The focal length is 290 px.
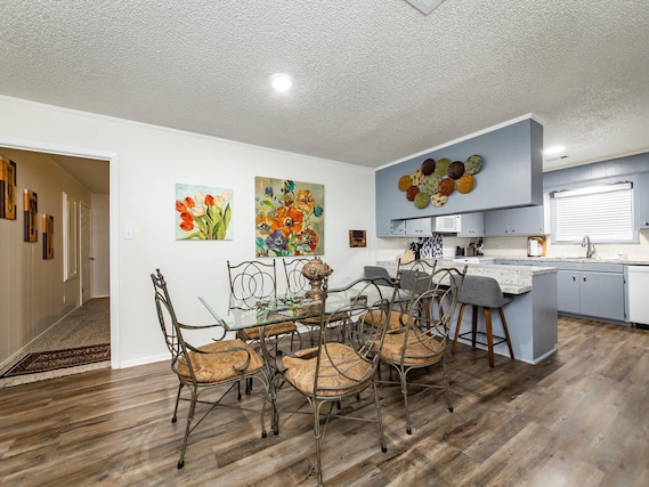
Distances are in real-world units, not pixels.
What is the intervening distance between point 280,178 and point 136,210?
1581mm

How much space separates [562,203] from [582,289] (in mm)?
1419

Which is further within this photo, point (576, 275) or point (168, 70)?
point (576, 275)

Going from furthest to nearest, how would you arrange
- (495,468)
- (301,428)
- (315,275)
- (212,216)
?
(212,216)
(315,275)
(301,428)
(495,468)

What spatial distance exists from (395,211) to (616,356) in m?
2.68

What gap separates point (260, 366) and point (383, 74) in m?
2.07

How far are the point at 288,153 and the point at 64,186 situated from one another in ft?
12.2

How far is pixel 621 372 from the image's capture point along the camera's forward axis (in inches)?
101

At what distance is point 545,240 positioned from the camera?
500 centimetres

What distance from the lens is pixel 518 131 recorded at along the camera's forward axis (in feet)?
9.11

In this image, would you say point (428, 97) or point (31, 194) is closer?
point (428, 97)

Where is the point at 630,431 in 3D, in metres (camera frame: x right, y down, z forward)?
(1.79, 1.11, 1.79)

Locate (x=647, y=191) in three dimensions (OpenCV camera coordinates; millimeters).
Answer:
(4172, -682, 3947)

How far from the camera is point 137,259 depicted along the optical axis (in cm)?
270

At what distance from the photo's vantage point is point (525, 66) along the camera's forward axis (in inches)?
77.9

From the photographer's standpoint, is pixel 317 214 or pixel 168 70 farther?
pixel 317 214

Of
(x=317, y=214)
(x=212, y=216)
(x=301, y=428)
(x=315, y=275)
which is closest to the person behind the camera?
(x=301, y=428)

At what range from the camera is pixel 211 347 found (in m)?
1.95

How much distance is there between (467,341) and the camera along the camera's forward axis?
329cm

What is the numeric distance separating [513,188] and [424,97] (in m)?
1.27

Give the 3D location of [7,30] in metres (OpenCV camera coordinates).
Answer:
(-1.73, -1.16, 1.51)

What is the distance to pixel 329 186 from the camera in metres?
3.97

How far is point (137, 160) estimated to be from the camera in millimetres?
2704
